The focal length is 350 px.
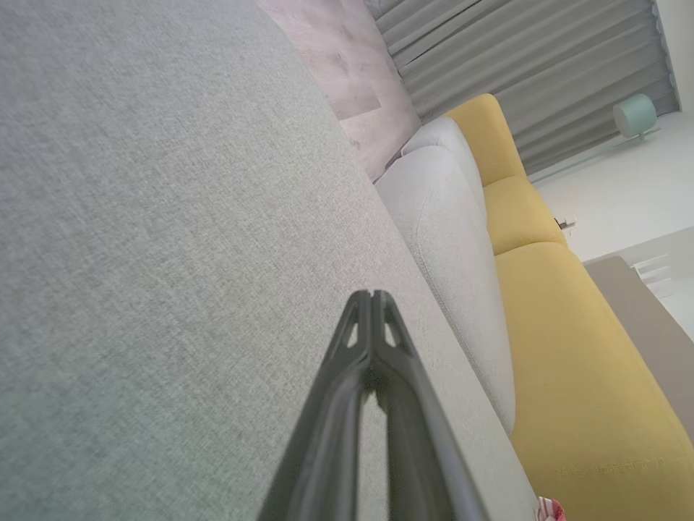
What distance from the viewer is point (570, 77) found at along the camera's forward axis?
9.835ft

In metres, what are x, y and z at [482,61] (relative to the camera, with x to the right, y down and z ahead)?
(1.218, -1.791, 3.140)

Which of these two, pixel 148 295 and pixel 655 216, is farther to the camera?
pixel 655 216

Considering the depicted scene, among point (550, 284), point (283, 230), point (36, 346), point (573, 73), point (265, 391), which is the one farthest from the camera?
point (573, 73)

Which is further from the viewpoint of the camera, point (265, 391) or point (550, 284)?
point (550, 284)

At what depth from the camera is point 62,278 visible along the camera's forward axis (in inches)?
4.56

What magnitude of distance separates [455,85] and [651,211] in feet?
7.00

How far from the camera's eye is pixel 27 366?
0.10m

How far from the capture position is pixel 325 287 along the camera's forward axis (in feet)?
0.75

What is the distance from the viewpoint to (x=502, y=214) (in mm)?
2012

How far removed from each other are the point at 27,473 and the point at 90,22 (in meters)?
0.18

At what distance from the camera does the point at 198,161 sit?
0.597 feet

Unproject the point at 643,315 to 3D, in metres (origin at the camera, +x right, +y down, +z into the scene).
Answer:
(1.152, 0.213, 1.265)

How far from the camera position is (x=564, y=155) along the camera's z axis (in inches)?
129.49

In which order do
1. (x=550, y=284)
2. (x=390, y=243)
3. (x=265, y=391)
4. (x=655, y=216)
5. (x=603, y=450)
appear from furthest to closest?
(x=655, y=216), (x=550, y=284), (x=603, y=450), (x=390, y=243), (x=265, y=391)

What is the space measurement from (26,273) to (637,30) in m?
4.07

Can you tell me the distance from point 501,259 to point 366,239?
1460mm

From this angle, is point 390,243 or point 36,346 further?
point 390,243

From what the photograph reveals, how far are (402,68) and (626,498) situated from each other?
354.2 cm

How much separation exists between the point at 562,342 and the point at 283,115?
1.03 meters

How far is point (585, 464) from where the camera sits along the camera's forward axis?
677mm

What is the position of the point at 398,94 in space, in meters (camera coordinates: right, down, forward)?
(0.425, -1.363, 2.918)

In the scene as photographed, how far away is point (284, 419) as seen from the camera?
16.4 centimetres
